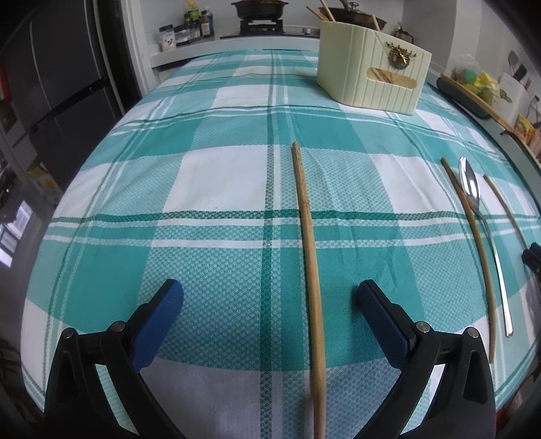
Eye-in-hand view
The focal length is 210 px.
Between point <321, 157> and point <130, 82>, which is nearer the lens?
Point <321, 157>.
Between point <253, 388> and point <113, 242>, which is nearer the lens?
Point <253, 388>.
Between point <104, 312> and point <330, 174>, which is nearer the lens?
Point <104, 312>.
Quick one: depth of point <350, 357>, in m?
Approx. 0.085 m.
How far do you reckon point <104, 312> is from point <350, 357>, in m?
Approx. 0.148 m.
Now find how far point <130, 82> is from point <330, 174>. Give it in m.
Approx. 0.774 m.
